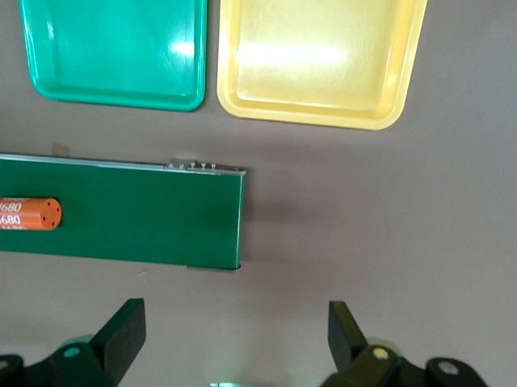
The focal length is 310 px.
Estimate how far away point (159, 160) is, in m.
0.50
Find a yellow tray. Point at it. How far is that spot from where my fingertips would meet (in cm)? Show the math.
Where the fingertips would meet: at (240, 308), depth ~ 16.4 cm
Yellow tray: at (320, 62), depth ~ 44.9 cm
Forward = object depth - fingertip depth = 44.9 - 16.4 = 28.5 cm
Right of the fingertips ~ 9.7 cm
Down from the fingertips ~ -25.1 cm
Distance = sqrt(forward**2 + right**2 + down**2) = sqrt(28.5**2 + 9.7**2 + (-25.1)**2) = 39.2 cm
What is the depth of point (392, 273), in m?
0.55
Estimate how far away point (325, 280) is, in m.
0.56
